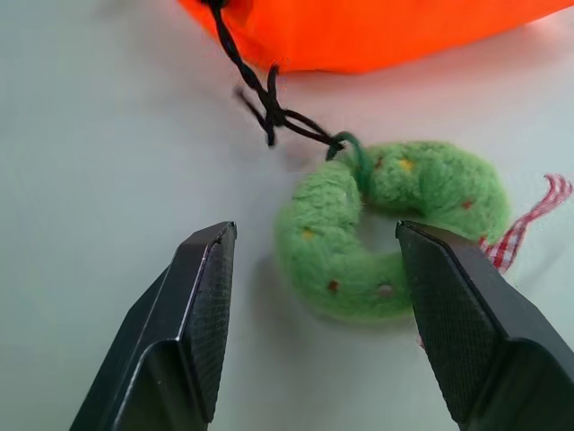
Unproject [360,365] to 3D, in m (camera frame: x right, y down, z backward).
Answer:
(0.020, 0.038, -0.091)

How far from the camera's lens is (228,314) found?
91mm

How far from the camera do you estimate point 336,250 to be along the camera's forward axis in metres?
0.097

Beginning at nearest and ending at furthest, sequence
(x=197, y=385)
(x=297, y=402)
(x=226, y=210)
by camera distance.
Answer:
1. (x=197, y=385)
2. (x=297, y=402)
3. (x=226, y=210)

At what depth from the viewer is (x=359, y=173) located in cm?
11.8

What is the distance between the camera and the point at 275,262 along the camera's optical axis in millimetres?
112

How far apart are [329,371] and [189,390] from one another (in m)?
0.041

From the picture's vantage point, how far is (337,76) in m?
0.153

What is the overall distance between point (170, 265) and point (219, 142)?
2.97 inches

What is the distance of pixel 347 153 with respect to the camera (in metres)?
0.121

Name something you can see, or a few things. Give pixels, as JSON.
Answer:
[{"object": "green tuft", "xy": [395, 225]}]

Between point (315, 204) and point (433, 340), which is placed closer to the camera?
point (433, 340)

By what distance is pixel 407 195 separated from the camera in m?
0.115

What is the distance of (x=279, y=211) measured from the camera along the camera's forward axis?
0.123m

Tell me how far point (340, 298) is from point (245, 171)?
0.198 feet

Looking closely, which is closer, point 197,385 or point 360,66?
point 197,385

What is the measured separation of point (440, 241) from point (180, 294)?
56mm

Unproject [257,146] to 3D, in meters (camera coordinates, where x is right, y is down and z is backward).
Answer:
(-0.009, -0.026, -0.135)
